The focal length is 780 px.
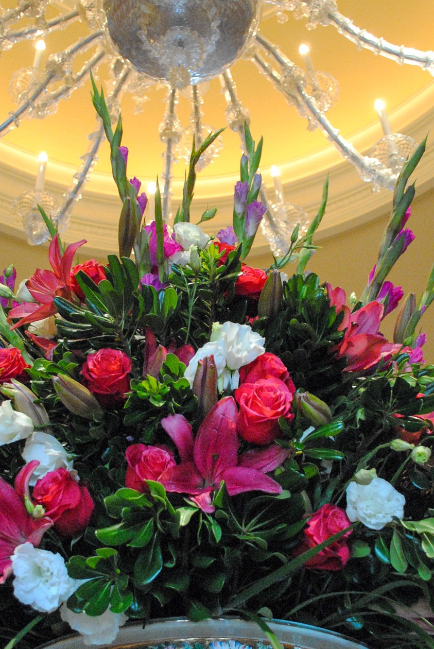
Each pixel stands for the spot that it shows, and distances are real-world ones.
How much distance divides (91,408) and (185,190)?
30cm

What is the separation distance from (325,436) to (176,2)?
1.35m

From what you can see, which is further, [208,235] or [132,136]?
[132,136]

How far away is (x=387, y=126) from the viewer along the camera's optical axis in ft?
7.88

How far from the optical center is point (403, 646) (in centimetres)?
59

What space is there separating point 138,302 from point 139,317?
0.01m

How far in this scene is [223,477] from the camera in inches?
20.8

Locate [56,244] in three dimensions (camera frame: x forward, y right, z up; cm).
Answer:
(70, -14, 7)

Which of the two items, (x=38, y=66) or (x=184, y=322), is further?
(x=38, y=66)

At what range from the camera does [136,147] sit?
4.36 metres

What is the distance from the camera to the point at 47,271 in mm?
713

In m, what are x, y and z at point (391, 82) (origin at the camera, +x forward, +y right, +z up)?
(4.06, 0.88, 1.22)

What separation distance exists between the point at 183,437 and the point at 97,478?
94mm

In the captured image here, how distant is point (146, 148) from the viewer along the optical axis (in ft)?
14.4

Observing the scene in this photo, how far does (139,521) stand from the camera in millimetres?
501

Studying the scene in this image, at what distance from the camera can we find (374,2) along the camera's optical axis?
3.73 metres

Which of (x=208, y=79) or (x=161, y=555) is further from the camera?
(x=208, y=79)

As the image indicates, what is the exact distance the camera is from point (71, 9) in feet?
12.6

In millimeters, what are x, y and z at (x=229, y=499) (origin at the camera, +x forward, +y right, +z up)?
(537, 9, -121)

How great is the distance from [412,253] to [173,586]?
4151mm

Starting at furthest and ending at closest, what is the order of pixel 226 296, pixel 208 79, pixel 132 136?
pixel 132 136 > pixel 208 79 > pixel 226 296

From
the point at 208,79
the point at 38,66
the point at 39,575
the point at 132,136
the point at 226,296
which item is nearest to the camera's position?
the point at 39,575

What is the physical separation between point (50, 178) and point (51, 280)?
12.6 feet
